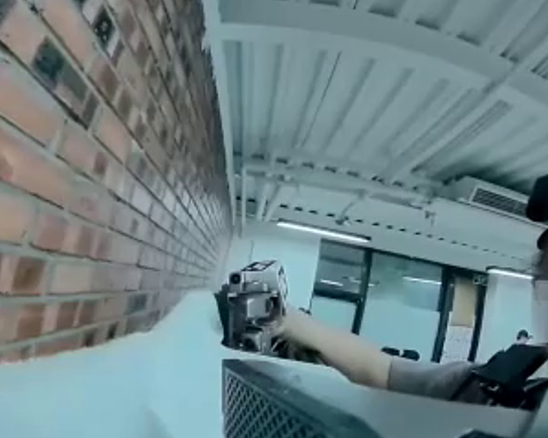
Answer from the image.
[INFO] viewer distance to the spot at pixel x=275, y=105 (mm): 1996
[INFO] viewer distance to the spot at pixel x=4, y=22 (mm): 140
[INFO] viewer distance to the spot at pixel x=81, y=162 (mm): 312
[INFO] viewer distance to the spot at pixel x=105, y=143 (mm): 365
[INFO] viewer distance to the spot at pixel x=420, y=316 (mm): 4769
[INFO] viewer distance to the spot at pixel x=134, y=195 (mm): 510
